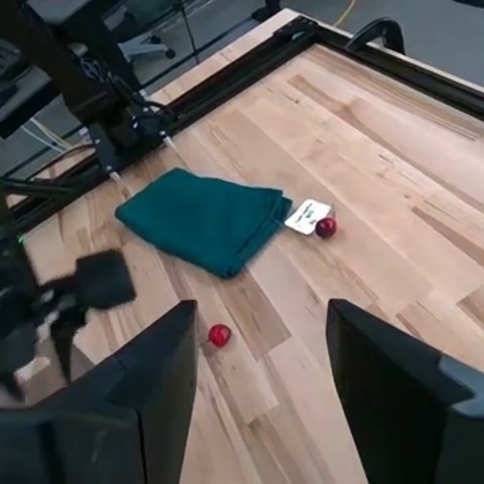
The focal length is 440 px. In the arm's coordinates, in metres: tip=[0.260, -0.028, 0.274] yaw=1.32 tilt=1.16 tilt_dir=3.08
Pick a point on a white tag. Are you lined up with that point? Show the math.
White tag: pixel (313, 210)
Where the gripper would land if it went straight down: below the image
Error right in the image ≈ -0.021 m
Error up in the image ≈ 0.323 m
Image right, in the arm's axes = (cos(yaw), sin(yaw)) = (cos(1.32), sin(1.32)) = (0.248, 0.969)
Image up, in the arm's axes = (-sin(yaw), cos(yaw)) = (-0.969, 0.248)
Move = error right * image right + error up * image up = -0.021 * (0.248, 0.969) + 0.323 * (-0.969, 0.248) = (-0.318, 0.060) m
Goal = tip + move = (0.260, -0.028) + (-0.318, 0.060) = (-0.058, 0.032) m
Distance to move = sqrt((-0.318)^2 + 0.060^2) = 0.324 m
Lined up (within 0.02 m)? 0.324 >= 0.02, so no
